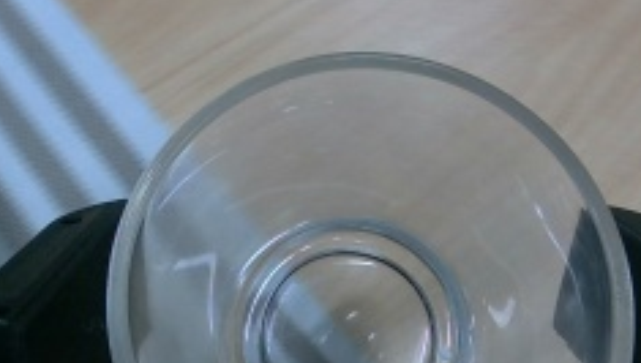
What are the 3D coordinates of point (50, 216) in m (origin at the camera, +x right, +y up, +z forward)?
(-0.096, -0.013, 0.206)

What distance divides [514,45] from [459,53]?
0.068ft

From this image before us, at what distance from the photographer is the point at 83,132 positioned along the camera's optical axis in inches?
8.55

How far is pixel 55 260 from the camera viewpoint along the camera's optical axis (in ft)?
0.26

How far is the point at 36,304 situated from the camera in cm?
6.9

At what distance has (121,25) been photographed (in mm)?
235

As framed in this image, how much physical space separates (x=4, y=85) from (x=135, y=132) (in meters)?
0.06

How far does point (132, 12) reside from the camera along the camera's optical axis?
0.24 meters

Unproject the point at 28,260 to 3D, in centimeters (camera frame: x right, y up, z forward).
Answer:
(-4.0, -1.1, 7.8)

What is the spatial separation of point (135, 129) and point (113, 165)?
0.02 meters

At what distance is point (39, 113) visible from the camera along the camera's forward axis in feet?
0.72

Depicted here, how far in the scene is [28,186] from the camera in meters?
0.21

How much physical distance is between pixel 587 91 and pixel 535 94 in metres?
0.02

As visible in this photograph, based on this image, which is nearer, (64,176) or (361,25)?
(64,176)

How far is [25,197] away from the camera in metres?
0.21

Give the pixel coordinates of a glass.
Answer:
(364, 301)
